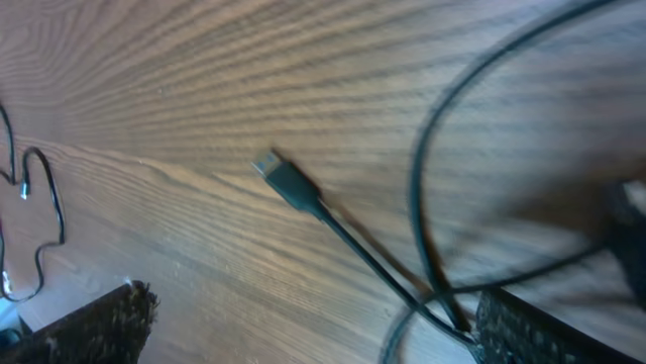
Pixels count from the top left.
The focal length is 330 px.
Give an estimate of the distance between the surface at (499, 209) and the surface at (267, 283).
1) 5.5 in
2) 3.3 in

1

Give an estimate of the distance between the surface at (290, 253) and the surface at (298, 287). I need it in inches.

0.8 in

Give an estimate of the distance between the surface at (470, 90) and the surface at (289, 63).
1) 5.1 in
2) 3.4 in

2

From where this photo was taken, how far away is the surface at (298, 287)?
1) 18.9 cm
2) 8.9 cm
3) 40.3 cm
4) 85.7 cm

1

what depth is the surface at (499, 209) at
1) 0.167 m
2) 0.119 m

2

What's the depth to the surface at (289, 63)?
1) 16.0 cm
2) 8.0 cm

1

